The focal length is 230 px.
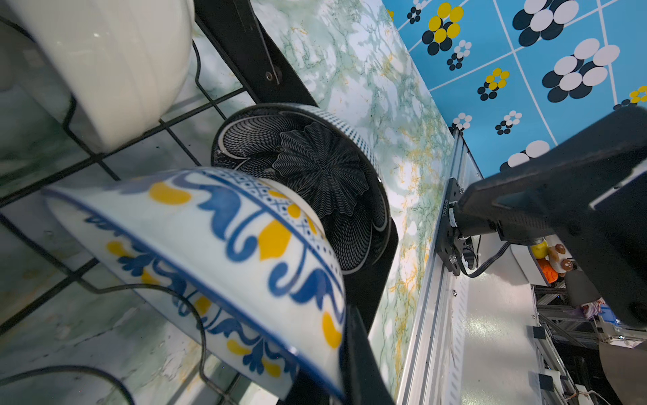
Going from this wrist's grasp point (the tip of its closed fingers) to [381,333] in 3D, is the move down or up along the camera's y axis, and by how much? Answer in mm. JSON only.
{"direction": "down", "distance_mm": 95}

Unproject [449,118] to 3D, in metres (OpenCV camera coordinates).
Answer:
(0.319, -0.188, 0.631)

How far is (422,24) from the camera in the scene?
550 millimetres

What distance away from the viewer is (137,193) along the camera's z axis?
6.0 centimetres

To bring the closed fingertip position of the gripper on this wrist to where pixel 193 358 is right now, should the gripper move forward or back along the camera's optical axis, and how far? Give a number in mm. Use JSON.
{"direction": "forward", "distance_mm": 39}

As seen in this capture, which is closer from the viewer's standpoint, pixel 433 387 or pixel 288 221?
pixel 288 221

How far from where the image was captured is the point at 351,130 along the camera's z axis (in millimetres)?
114

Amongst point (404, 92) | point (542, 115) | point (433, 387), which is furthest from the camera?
point (542, 115)

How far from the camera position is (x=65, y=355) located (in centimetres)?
10.5

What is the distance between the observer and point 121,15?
0.221ft

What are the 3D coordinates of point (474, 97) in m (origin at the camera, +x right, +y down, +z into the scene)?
(0.355, -0.221, 0.576)

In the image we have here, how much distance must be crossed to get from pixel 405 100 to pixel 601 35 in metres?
0.377

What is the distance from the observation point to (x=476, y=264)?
0.463 metres

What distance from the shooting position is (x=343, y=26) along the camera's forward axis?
1.210 ft

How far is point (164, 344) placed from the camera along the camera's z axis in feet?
0.420

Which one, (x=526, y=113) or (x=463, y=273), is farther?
(x=526, y=113)

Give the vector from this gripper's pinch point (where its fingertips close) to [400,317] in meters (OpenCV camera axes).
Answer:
(0.080, 0.093, 0.179)

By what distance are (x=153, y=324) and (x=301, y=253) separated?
0.119 meters

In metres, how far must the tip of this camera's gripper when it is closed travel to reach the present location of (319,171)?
0.100

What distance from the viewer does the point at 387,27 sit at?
0.495 meters

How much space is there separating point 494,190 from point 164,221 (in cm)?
11.9

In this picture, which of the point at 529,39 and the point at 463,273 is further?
the point at 529,39

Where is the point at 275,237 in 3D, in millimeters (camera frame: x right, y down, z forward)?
(-18, 13, 68)

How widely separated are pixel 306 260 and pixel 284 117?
0.090m

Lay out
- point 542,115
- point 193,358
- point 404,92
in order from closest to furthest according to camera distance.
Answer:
point 193,358 → point 404,92 → point 542,115

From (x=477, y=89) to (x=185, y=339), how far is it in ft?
2.279

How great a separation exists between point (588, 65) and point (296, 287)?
0.699 metres
